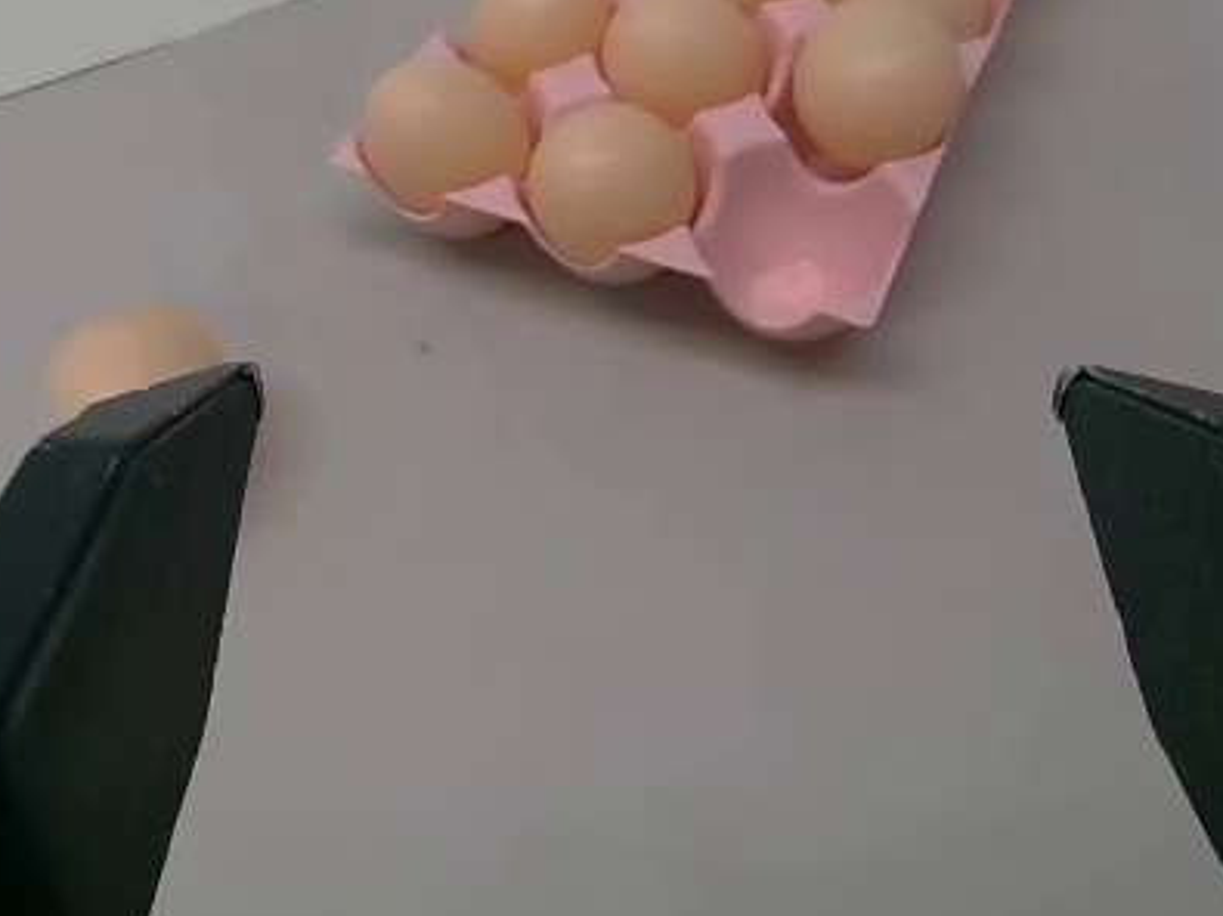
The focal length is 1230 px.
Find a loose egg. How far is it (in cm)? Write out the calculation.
Position in the image: (134, 360)
Opposite edges: (43, 383), (207, 325)
Apparent span = √((207 − 43)² + (383 − 325)²) = 174 px
Real span ≈ 3.5 cm
Distance = focal length × real span ÷ apparent span = 1230 × 3.5 ÷ 174 = 24.7 cm
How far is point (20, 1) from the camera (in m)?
0.41
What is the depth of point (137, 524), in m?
0.07
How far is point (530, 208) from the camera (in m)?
0.28
